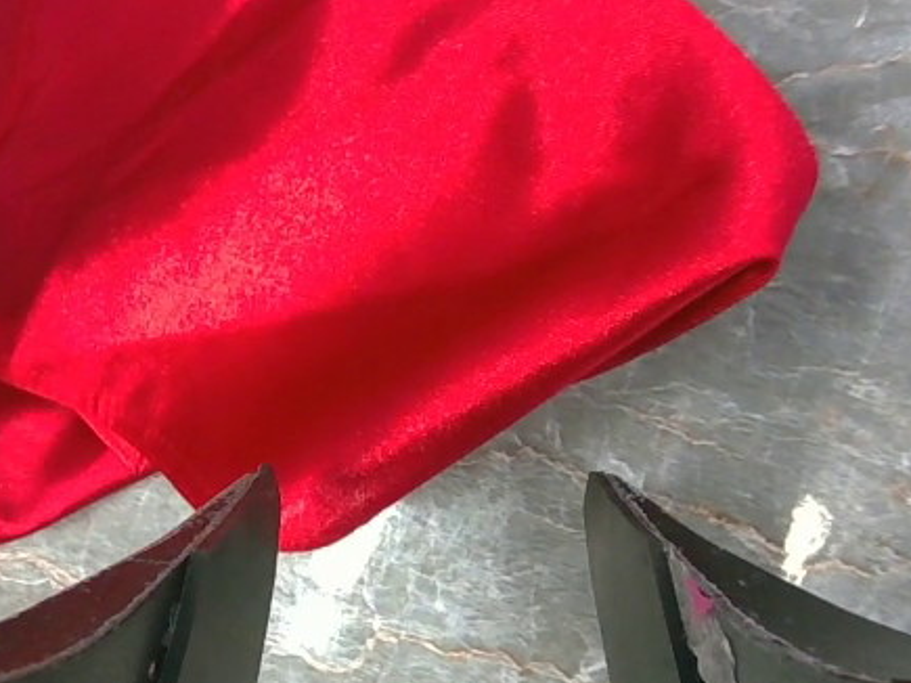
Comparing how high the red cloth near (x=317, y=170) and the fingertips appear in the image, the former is higher.
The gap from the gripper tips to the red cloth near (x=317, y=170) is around 10 centimetres.
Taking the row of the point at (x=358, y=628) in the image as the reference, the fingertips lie above it.
